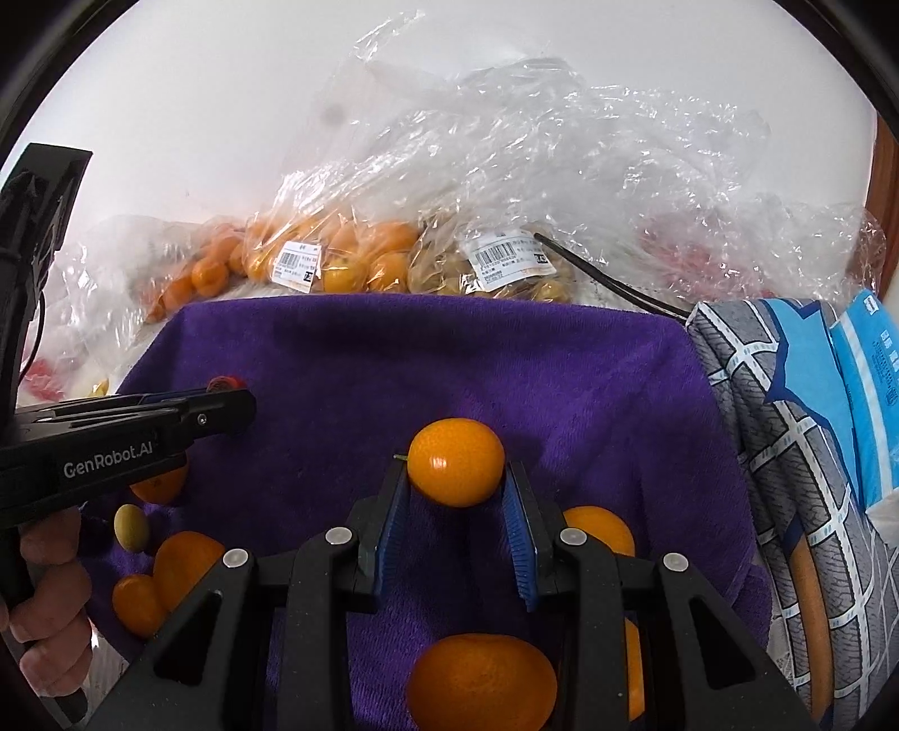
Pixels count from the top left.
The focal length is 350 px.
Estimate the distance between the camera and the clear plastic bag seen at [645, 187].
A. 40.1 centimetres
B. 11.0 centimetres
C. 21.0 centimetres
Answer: C
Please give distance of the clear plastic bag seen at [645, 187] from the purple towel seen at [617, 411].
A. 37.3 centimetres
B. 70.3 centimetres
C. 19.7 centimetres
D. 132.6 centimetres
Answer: C
